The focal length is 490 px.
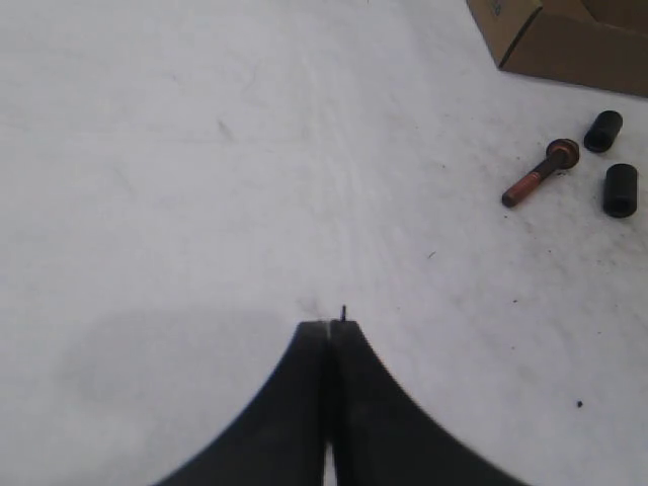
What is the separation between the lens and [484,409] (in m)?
0.212

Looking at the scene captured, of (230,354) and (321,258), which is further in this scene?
(321,258)

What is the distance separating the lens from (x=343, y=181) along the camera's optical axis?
27.0 centimetres

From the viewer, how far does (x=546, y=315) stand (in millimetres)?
252

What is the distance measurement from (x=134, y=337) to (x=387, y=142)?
18.1 cm

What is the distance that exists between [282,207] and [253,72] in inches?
4.08

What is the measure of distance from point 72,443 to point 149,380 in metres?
0.031

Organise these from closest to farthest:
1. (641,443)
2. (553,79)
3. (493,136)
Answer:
(641,443) → (493,136) → (553,79)

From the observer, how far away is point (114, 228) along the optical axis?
218 millimetres

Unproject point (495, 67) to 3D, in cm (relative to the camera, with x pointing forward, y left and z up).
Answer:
(38.2, -13.7, 12.1)

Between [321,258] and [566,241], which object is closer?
[321,258]

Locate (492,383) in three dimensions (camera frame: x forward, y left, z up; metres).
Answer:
(0.221, -0.078, -0.070)

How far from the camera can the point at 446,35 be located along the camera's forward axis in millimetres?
391

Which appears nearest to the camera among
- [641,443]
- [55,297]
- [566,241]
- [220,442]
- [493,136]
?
[220,442]

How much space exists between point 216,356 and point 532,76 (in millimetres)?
327

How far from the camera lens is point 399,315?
22.9 centimetres

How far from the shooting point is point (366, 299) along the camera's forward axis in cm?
22.9

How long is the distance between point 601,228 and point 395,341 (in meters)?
0.168

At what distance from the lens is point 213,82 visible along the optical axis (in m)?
0.289

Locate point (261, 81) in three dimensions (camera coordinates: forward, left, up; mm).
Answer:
(301, 33, 87)

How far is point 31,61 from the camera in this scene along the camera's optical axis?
0.862 feet

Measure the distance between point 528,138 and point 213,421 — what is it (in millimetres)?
273

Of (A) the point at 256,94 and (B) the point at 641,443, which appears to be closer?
(B) the point at 641,443
